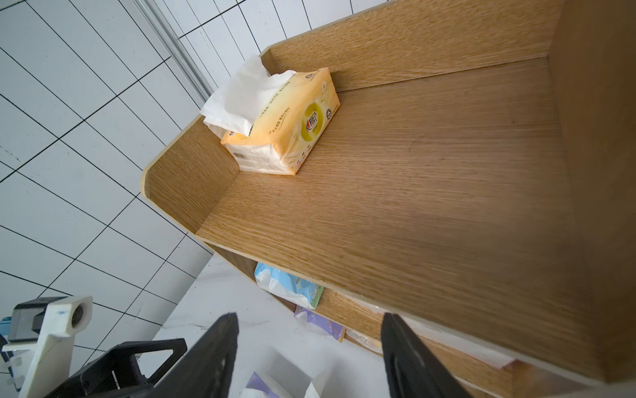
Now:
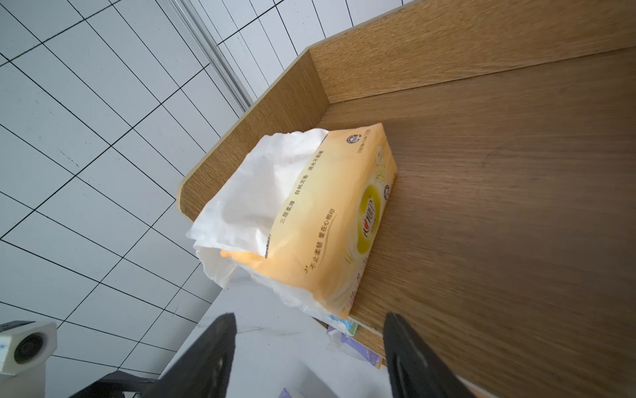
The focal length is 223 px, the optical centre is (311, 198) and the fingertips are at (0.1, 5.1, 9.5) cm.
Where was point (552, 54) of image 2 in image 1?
[461, 64]
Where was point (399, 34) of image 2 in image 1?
[347, 41]
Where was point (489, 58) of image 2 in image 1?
[418, 65]
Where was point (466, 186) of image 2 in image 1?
[396, 166]
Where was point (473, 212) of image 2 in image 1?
[399, 186]
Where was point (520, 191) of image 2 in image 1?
[432, 168]
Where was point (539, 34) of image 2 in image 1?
[451, 48]
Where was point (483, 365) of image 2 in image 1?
[398, 292]
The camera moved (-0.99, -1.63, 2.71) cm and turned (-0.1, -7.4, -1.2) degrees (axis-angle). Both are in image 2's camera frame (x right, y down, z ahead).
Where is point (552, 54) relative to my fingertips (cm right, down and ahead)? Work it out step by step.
Match in image 1: (461, 64)
Lens distortion: small
Without the rotation = (461, 64) rotated by (0.1, 7.4, 1.2) degrees = (511, 53)
Parallax in x = 511 - 552 = -41 px
Pixels from centre = 511 - 311 = 200 px
Depth = (focal length · move right - pixels from centre · move ahead) / parallax = (223 · (-0.99) - 200 · 2.71) / (-41) = (-220.77 - 542) / (-41) = -762.77 / (-41) = 18.6 cm
Right of the camera ≈ 20.2 cm
Down from the camera ≈ -11.3 cm
Offset = (right, down, depth) - fingertips = (20.2, -11.3, 18.6) - (0.1, 5.1, 9.5) = (20.1, -16.4, 9.1) cm
Is that point where the fingertips would close? no
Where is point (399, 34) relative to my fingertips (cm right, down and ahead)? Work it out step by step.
Match in image 1: (347, 41)
Lens distortion: small
Without the rotation = (347, 41) rotated by (0.1, 7.4, 1.2) degrees = (381, 37)
Parallax in x = 381 - 399 = -18 px
Pixels from centre = 381 - 311 = 70 px
Depth = (focal length · move right - pixels from centre · move ahead) / parallax = (223 · (-0.99) - 70 · 2.71) / (-18) = (-220.77 - 189.7) / (-18) = -410.47 / (-18) = 22.8 cm
Right of the camera ≈ 9.0 cm
Down from the camera ≈ -15.7 cm
Offset = (right, down, depth) - fingertips = (9.0, -15.7, 22.8) - (0.1, 5.1, 9.5) = (8.9, -20.8, 13.3) cm
Is that point where the fingertips would close? no
